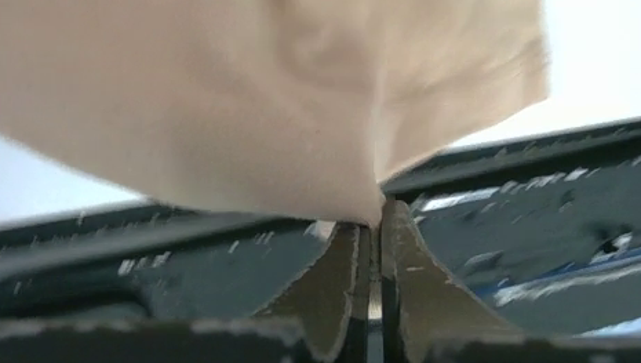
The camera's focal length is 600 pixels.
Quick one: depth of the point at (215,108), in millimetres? Around 202 mm.
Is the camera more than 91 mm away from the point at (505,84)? yep
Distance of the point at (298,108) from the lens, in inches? 8.0 in from the camera.
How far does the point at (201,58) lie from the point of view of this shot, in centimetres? The depth is 19.2 cm.
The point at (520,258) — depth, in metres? I'd say 0.279 m.
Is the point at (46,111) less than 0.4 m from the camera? yep
